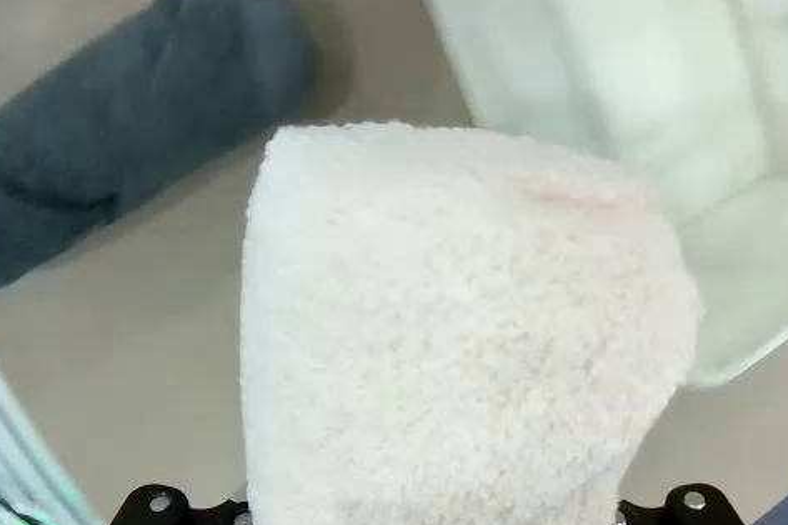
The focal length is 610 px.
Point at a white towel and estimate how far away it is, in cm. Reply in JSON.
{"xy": [472, 304], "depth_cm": 7.8}
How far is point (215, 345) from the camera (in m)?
0.320
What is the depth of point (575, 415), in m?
0.082
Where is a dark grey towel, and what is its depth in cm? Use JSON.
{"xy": [190, 77], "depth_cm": 21.9}
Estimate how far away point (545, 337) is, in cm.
8.0
